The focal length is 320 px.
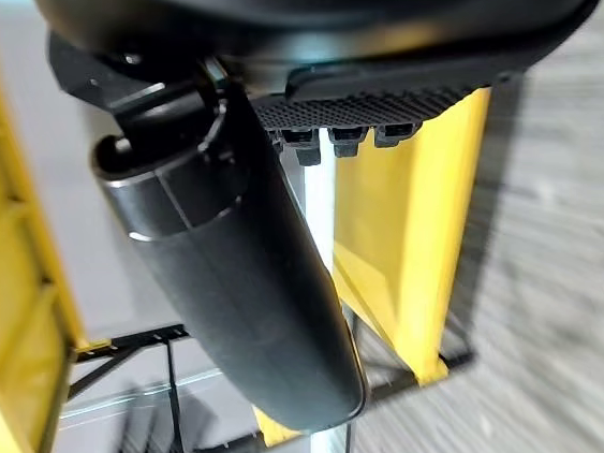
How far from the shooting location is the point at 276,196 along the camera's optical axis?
2.43 inches

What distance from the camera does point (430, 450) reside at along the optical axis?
1035 mm

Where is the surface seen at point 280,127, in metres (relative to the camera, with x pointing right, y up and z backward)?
(-0.005, 0.025, -0.083)

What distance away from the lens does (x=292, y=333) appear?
0.07 meters

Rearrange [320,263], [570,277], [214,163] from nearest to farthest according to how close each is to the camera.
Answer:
[214,163] < [320,263] < [570,277]

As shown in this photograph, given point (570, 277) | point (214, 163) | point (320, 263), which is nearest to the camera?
point (214, 163)

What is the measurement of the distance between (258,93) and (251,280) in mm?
36

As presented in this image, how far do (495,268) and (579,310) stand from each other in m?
0.19

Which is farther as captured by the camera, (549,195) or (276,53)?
(549,195)

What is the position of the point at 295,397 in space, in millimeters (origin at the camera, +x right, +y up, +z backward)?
(-1, -41, -75)

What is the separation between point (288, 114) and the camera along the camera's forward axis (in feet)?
0.24

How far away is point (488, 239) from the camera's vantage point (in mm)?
775

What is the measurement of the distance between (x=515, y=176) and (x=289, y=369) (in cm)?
80.4

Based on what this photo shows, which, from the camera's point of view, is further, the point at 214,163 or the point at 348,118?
the point at 348,118

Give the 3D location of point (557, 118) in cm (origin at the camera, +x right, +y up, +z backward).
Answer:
(49.5, 20.9, -61.9)

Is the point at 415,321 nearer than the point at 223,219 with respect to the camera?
No

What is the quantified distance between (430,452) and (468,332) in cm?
50.9

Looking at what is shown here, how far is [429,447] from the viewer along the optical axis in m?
1.04

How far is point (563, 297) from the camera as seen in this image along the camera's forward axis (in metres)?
0.63

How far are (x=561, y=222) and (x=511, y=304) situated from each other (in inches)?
8.71

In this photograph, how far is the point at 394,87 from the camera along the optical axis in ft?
0.21

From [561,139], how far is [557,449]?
663 mm

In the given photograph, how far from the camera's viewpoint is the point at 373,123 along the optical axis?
0.272 ft
